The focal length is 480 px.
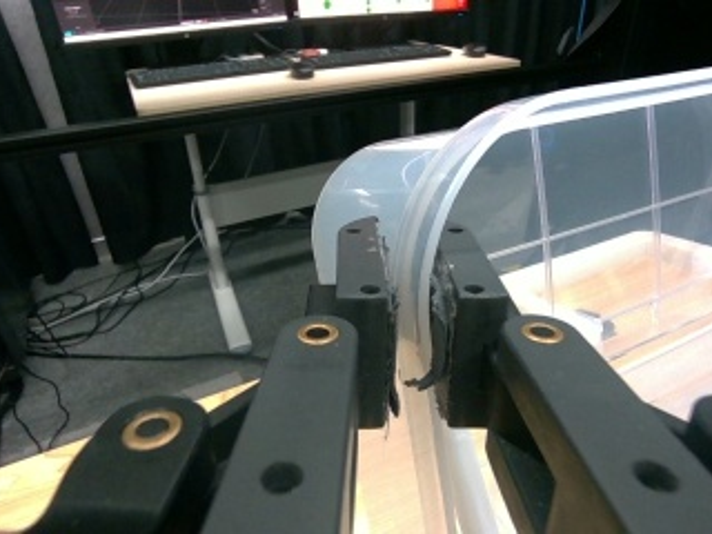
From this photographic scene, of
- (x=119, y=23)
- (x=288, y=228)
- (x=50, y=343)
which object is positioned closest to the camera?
(x=119, y=23)

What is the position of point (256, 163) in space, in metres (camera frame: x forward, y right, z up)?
(1.972, -0.401, 0.421)

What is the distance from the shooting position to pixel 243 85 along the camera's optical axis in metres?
1.19

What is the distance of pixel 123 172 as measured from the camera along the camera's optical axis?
72.39 inches

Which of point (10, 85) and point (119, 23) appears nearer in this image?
point (119, 23)

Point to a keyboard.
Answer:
[283,61]

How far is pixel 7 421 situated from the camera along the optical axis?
1.27m

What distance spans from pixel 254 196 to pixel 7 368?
2.867 ft

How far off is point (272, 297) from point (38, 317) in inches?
30.90

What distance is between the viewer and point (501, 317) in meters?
0.08

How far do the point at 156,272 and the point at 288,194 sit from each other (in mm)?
613

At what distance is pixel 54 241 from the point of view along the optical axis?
184.2cm

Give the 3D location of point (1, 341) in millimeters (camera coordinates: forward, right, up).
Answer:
(1273, -929, -196)

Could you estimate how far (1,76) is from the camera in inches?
60.94

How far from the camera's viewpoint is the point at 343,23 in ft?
5.16

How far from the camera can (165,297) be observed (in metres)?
1.76

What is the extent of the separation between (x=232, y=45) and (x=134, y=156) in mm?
615

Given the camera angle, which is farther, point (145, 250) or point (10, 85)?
point (145, 250)
